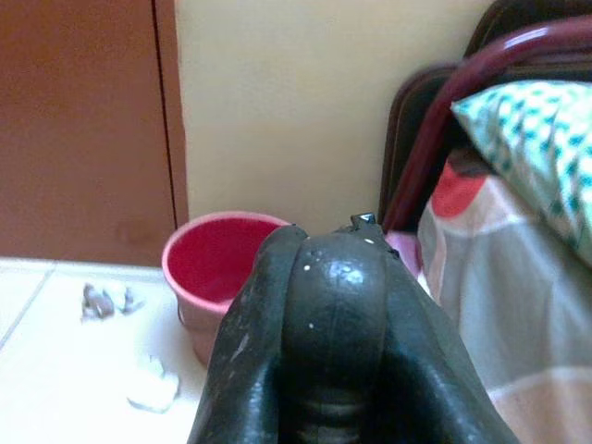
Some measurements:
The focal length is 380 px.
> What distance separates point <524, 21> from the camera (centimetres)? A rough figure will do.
Approximately 62 cm.
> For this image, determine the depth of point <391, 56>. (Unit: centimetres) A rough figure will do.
The camera is 69 cm from point <391, 56>.
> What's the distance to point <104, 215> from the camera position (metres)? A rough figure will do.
Estimated at 0.93 m.
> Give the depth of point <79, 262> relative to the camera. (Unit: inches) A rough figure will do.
The camera is 40 in from point <79, 262>.
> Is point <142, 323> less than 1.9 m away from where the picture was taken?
Yep
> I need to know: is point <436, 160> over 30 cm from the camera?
Yep
